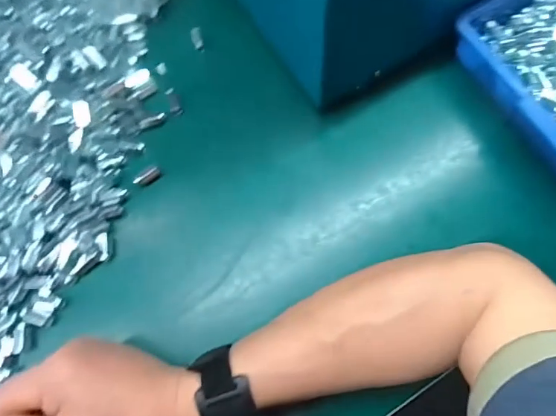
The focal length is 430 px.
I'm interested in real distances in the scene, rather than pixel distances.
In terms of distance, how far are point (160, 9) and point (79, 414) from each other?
0.362 meters

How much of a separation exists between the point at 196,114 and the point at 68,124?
0.341 ft

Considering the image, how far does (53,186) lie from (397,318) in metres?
0.294

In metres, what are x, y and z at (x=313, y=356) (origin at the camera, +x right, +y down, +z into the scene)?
(0.025, 0.098, 0.278)

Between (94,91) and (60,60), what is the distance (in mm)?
33

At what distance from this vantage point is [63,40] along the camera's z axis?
39.5cm

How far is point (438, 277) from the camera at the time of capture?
0.274 m

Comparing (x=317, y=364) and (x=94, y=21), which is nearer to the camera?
(x=317, y=364)

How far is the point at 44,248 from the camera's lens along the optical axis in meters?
0.363

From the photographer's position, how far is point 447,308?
0.866 ft

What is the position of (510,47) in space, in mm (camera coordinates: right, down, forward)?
(226, -156, 394)

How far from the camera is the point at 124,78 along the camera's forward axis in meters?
0.414

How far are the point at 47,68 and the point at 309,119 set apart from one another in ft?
0.730

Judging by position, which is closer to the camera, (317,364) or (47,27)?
(317,364)

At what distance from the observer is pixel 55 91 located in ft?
1.261

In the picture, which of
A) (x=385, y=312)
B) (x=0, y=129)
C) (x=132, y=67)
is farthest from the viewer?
(x=132, y=67)

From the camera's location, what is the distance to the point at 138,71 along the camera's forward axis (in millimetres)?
419

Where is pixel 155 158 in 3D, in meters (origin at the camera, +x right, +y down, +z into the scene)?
(-0.106, -0.044, 0.399)

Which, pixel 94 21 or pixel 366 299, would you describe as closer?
pixel 366 299

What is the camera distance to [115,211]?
380 mm

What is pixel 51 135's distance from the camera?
37.7cm

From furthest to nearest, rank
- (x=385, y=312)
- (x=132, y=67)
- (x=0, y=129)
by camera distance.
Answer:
(x=132, y=67), (x=0, y=129), (x=385, y=312)

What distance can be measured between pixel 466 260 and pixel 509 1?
0.294m
